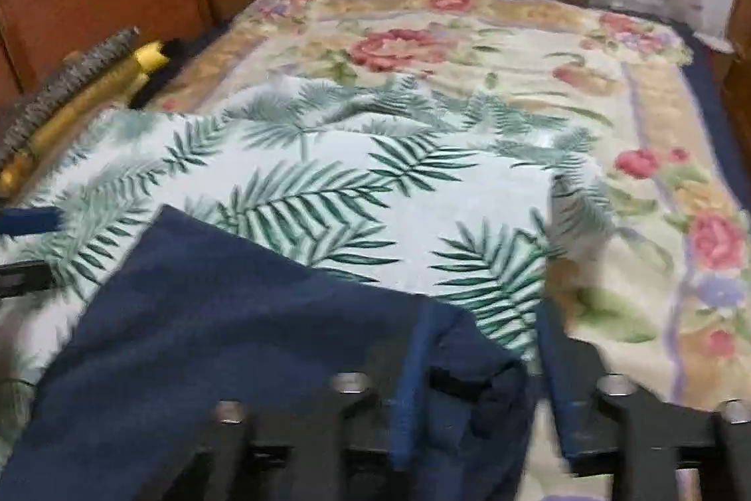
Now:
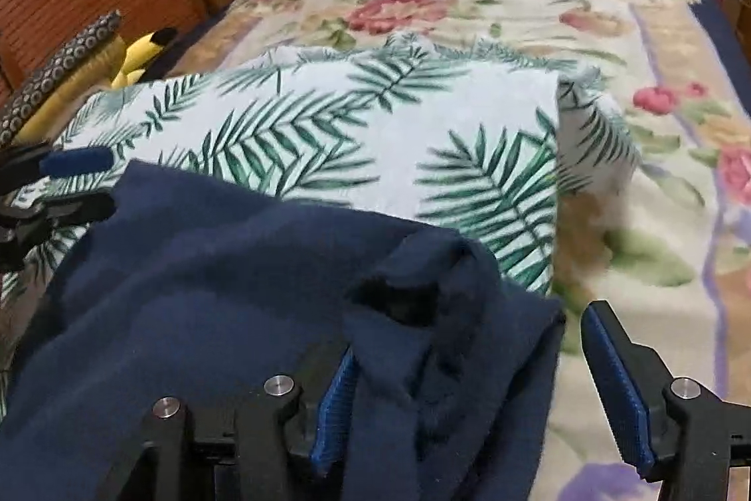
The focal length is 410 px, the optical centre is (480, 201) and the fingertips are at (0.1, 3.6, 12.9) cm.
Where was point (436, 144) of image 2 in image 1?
[447, 234]
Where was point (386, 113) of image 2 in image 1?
[404, 198]
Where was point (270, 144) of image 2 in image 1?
[299, 211]
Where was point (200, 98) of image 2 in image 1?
[225, 147]
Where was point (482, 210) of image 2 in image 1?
[484, 297]
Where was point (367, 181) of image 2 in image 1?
[388, 261]
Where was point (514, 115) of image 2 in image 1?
[513, 211]
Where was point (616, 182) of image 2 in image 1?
[592, 251]
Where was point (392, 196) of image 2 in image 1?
[410, 278]
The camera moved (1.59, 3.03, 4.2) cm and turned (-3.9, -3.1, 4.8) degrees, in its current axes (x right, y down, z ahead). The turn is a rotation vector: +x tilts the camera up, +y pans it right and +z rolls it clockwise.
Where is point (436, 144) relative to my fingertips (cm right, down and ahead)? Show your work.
Match in image 1: (447, 234)
Lens distortion: small
Corrected for the turn = (447, 234) rotated by (3.9, 3.1, -4.8) degrees = (471, 208)
Parallax in y = 208 - 144 = 64 px
Pixels from centre = 208 - 201 = 7 px
Depth = (focal length · move down - pixels from centre · move ahead) / parallax = (410 · 3.03 - 7 · 4.2) / 64 = (1242.3 - 29.4) / 64 = 1212.9 / 64 = 19.0 cm
Right of the camera = (x - centre x) · depth / focal length = (436 - 480) · 19.0 / 410 = -2.0 cm
Down from the camera = (y - centre y) · depth / focal length = (144 - 201) · 19.0 / 410 = -2.6 cm
From the fingertips = (right, down, depth) - fingertips = (-2.0, -2.6, 19.0) - (0.1, 3.6, 12.9) = (-2.1, -6.2, 6.1) cm
Between the fingers? no
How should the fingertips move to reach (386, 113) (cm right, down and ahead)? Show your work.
Match in image 1: (404, 198)
Lens distortion: small
Corrected for the turn = (404, 198) rotated by (3.9, 3.1, -4.8) degrees = (425, 176)
Parallax in y = 176 - 113 = 63 px
Pixels from centre = 176 - 201 = -25 px
Depth = (focal length · move down - pixels from centre · move ahead) / parallax = (410 · 3.03 - (-25) · 4.2) / 63 = (1242.3 - (-105)) / 63 = 1347.3 / 63 = 21.4 cm
Right of the camera ≈ -5.1 cm
Down from the camera ≈ -4.7 cm
From the fingertips = (right, down, depth) - fingertips = (-5.1, -4.7, 21.4) - (0.1, 3.6, 12.9) = (-5.2, -8.3, 8.5) cm
Between the fingers? no
